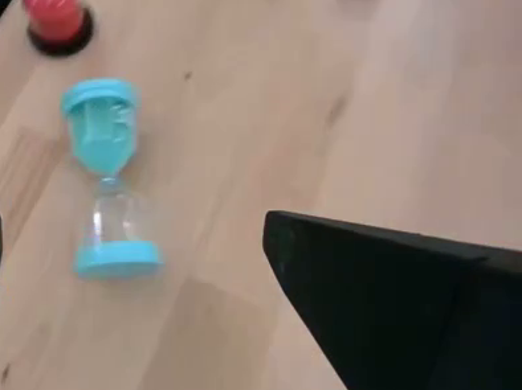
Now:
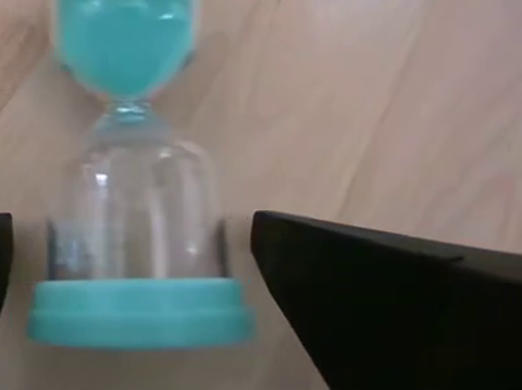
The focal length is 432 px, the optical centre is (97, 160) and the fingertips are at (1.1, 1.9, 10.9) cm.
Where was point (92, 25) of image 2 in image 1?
[88, 146]
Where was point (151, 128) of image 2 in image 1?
[116, 187]
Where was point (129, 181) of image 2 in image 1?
[105, 212]
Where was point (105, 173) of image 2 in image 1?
[95, 209]
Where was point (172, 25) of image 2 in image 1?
[121, 143]
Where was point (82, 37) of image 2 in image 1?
[84, 151]
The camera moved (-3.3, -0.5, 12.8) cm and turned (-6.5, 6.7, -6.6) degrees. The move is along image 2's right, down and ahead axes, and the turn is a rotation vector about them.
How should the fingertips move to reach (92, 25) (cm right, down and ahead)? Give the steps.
Same point in image 1: (88, 146)
Lens distortion: small
With the camera's turn undone = (88, 146) rotated by (6.5, -6.7, 6.6) degrees = (41, 92)
Disparity in y = 92 − 25 = 67 px
Pixels from centre = 92 − 160 = -68 px
Depth = (focal length × move down − pixels from centre × move ahead) ÷ disparity = (432 × (-0.5) − (-68) × 12.8) ÷ 67 = (-216 − (-870.4)) ÷ 67 = 654.4 ÷ 67 = 9.8 cm
Right of the camera = (x − centre x) × depth ÷ focal length = (92 − 97) × 9.8 ÷ 432 = -0.1 cm
Down from the camera = (y − centre y) × depth ÷ focal length = (25 − 160) × 9.8 ÷ 432 = -3.1 cm
Offset = (right, down, depth) − fingertips = (-0.1, -3.1, 9.8) − (1.1, 1.9, 10.9) = (-1.2, -5.0, -1.1) cm
Is that point where the fingertips would close? no
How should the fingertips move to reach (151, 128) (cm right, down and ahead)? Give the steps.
Same point in image 1: (116, 187)
Lens distortion: small
With the camera's turn undone = (116, 187) rotated by (6.5, -6.7, 6.6) degrees = (65, 137)
Disparity in x = 65 − 151 = -86 px
Pixels from centre = 65 − 97 = -32 px
Depth = (focal length × move right − pixels from centre × move ahead) ÷ disparity = (432 × (-3.3) − (-32) × 12.8) ÷ (-86) = (-1425.6 − (-409.6)) ÷ (-86) = -1016 ÷ (-86) = 11.8 cm
Right of the camera = (x − centre x) × depth ÷ focal length = (151 − 97) × 11.8 ÷ 432 = 1.5 cm
Down from the camera = (y − centre y) × depth ÷ focal length = (128 − 160) × 11.8 ÷ 432 = -0.9 cm
Offset = (right, down, depth) − fingertips = (1.5, -0.9, 11.8) − (1.1, 1.9, 10.9) = (0.4, -2.8, 0.9) cm
Is that point where the fingertips would close? no
